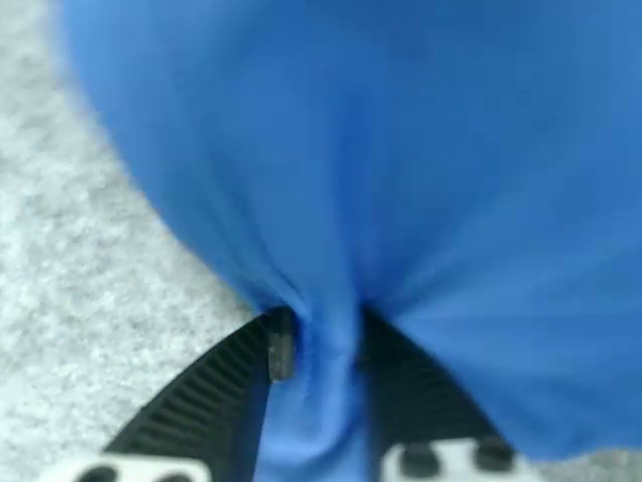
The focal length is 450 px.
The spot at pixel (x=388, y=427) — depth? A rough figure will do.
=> 8cm
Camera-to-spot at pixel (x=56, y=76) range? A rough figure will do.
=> 8cm
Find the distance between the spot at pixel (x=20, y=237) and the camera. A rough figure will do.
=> 10cm
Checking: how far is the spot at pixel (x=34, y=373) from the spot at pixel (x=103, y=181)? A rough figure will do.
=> 6cm
